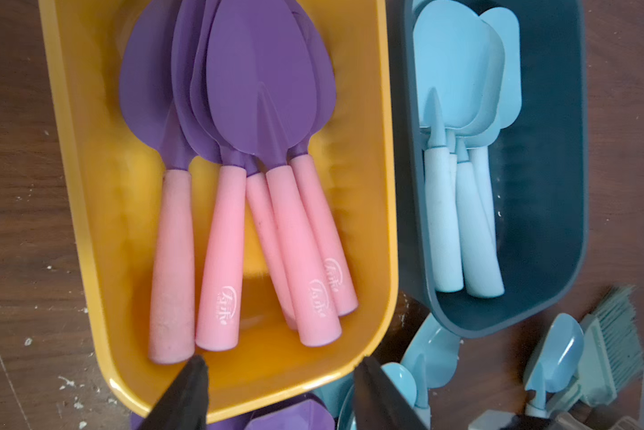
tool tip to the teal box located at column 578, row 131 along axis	183 millimetres
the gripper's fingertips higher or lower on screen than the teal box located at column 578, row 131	lower
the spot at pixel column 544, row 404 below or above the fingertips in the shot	below
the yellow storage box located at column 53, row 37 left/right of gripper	left
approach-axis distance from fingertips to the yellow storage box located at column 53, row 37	73 millimetres
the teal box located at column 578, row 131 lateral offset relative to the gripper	right by 255 millimetres
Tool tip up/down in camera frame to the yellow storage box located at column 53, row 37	up
